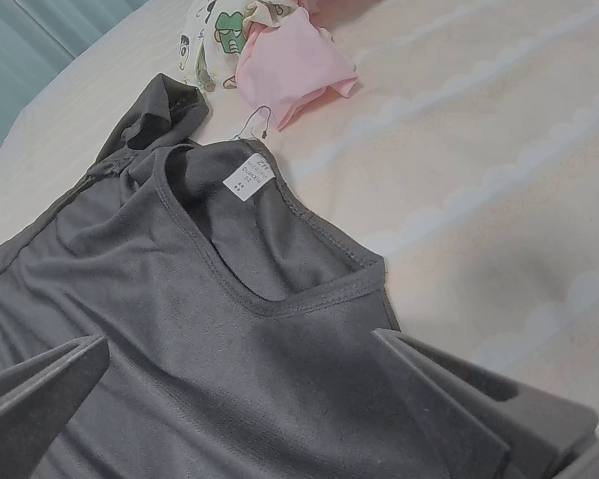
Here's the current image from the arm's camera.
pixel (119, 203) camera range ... 24 cm.
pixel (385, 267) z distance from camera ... 15 cm.
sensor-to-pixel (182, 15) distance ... 46 cm.
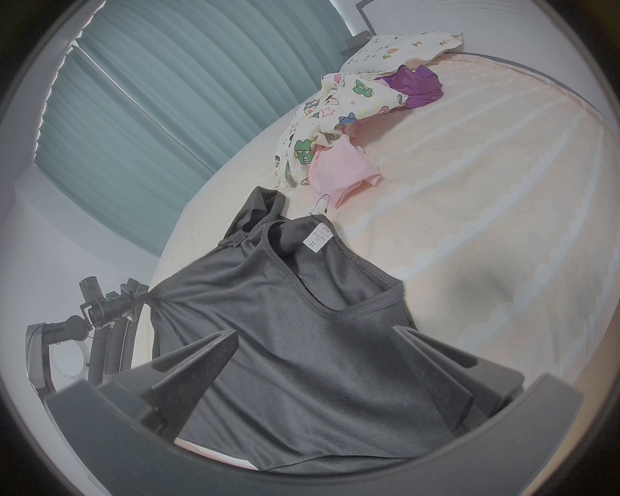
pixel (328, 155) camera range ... 22 cm.
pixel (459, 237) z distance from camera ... 12 cm.
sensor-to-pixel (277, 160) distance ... 32 cm.
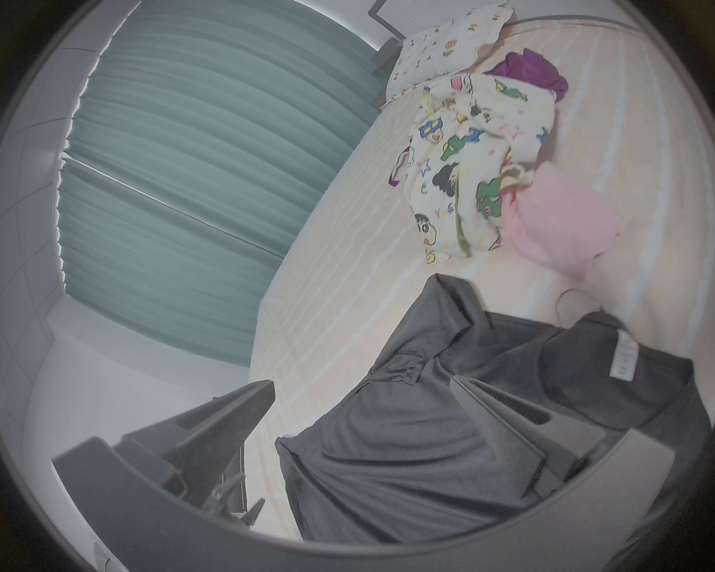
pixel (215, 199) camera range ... 111 cm.
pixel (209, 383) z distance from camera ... 167 cm.
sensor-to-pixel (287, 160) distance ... 113 cm.
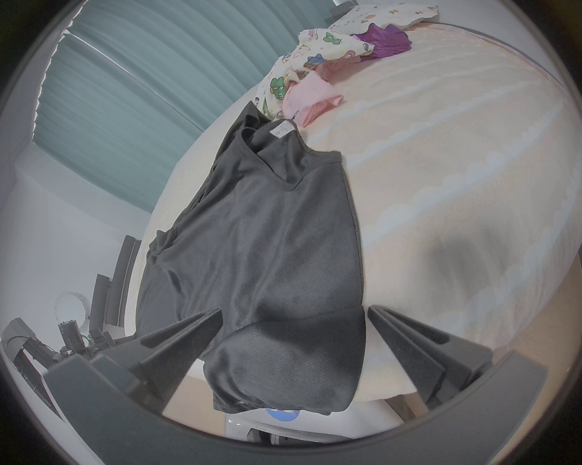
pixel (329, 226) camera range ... 12 cm.
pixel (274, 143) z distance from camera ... 19 cm.
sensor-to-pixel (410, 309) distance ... 7 cm.
